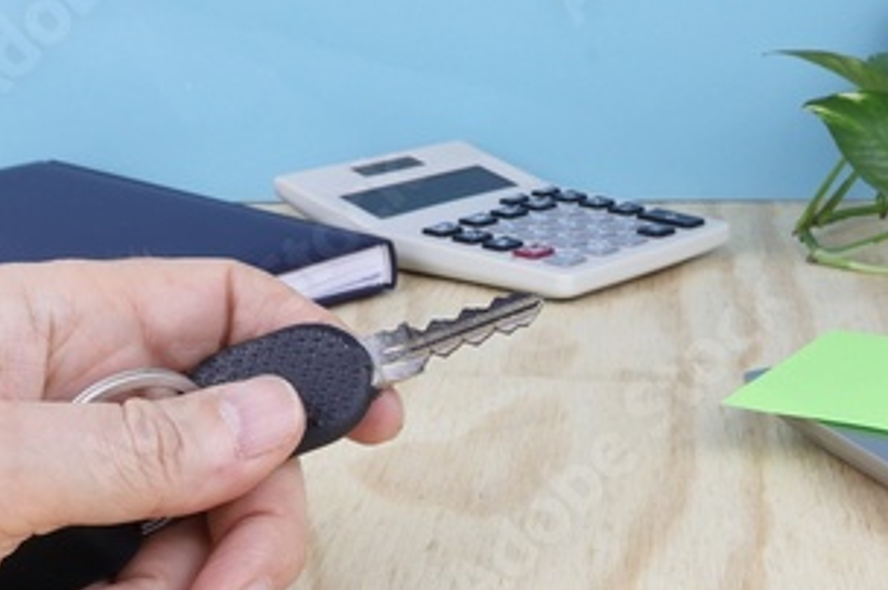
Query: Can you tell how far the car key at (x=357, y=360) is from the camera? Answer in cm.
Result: 47.7 cm
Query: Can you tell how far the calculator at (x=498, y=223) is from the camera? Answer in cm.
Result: 72.1 cm
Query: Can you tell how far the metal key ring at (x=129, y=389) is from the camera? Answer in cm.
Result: 46.2 cm
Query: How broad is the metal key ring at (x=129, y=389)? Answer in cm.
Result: 3.2 cm
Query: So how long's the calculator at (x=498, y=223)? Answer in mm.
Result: 140 mm
